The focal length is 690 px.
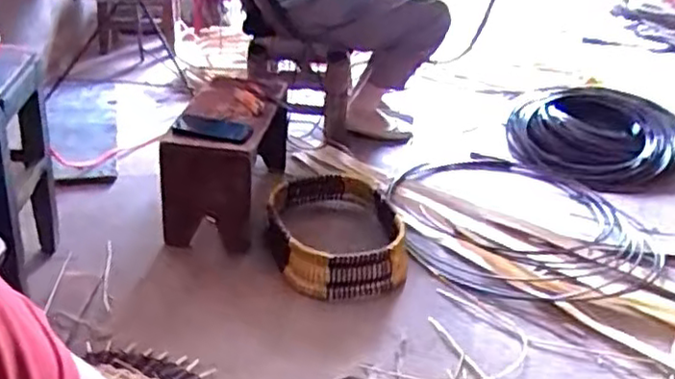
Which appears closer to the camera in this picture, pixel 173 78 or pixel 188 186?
pixel 188 186

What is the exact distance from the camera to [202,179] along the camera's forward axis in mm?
1528

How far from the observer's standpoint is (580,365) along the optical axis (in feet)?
4.336

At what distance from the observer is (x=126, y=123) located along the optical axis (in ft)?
8.218

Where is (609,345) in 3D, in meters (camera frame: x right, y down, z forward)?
(0.548, 0.315, 1.382)

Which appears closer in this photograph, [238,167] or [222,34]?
[238,167]

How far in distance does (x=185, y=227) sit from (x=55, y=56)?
1.449 metres

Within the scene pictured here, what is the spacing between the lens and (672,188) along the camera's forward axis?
2030 millimetres

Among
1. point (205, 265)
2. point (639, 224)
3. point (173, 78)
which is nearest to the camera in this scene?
point (205, 265)

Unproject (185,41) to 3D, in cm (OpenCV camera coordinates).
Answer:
(-63.1, -61.1, 283.8)

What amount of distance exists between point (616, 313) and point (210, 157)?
0.932 m

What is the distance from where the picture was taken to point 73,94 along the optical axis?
2.425 metres

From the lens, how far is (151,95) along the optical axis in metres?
2.453

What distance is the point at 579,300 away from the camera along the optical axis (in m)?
1.474

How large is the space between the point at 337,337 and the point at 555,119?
129.9 cm

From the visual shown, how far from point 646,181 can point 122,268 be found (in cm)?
153.6

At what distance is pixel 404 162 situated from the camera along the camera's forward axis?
2218 mm

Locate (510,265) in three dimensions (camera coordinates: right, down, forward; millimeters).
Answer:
(397, 174, 1575)

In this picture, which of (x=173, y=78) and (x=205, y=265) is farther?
(x=173, y=78)

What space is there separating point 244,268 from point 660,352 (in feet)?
2.950

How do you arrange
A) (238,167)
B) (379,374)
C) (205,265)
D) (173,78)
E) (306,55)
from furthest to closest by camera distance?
(173,78) > (306,55) > (205,265) > (238,167) > (379,374)

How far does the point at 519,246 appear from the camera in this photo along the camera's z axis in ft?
5.414

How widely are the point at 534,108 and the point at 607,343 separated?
1.125 metres
